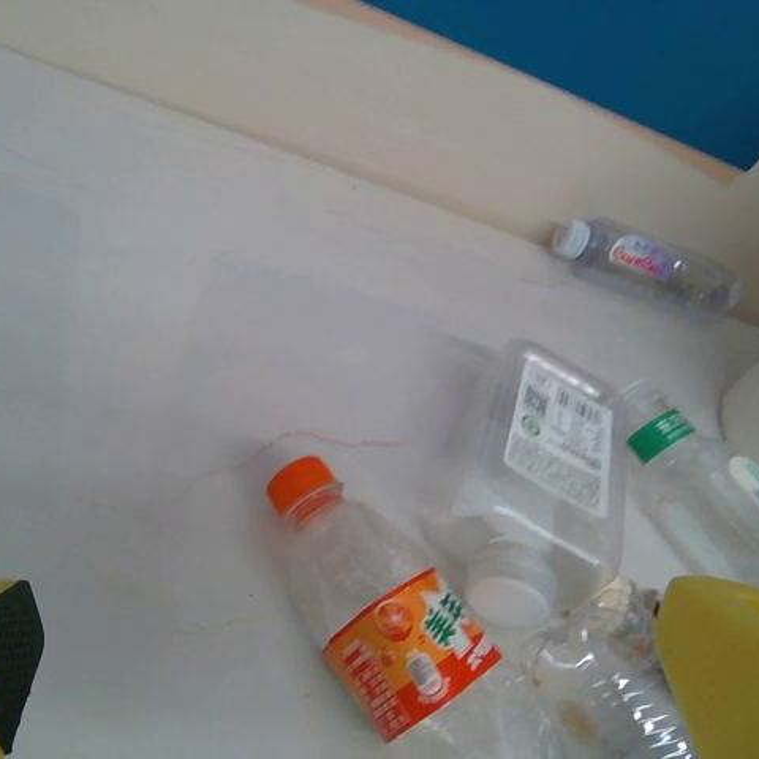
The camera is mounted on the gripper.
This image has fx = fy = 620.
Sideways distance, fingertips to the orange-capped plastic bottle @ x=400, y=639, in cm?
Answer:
The side-to-side move that centers the gripper on the orange-capped plastic bottle @ x=400, y=639 is 2.1 centimeters to the right.
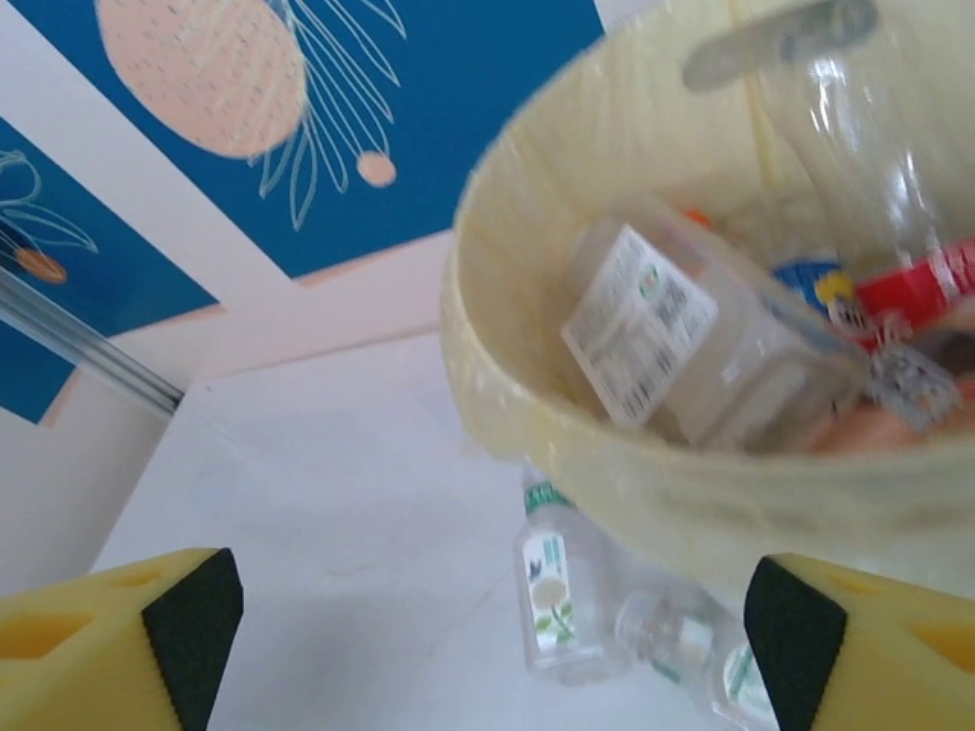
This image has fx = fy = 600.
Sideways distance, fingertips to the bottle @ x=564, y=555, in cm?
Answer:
The side-to-side move that centers the gripper on the bottle @ x=564, y=555 is 5.1 centimeters to the right.
